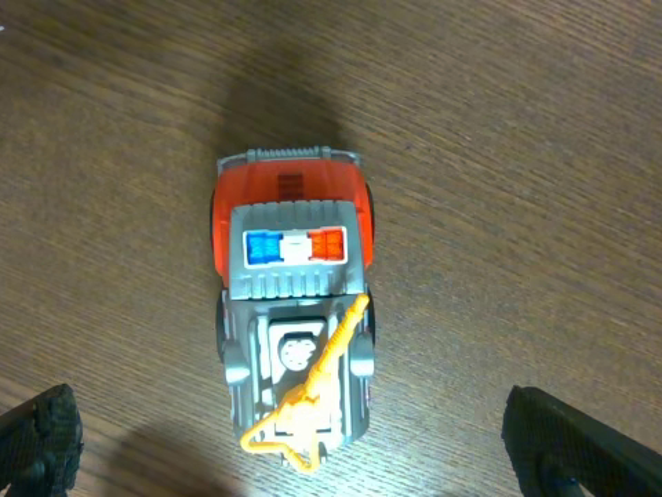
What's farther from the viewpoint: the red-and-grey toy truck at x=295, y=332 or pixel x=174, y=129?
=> My answer is pixel x=174, y=129.
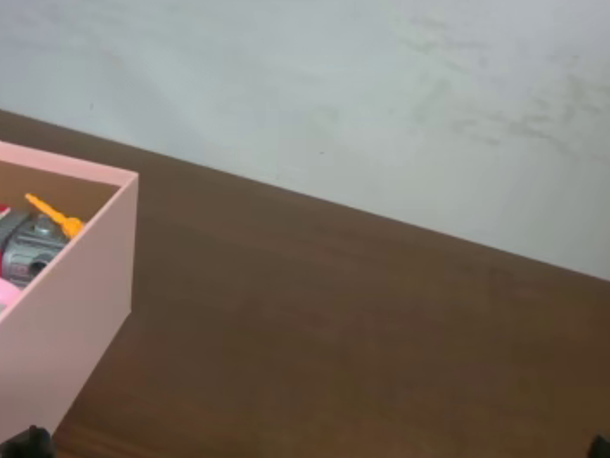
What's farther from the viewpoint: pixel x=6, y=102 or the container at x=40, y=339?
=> My answer is pixel x=6, y=102.
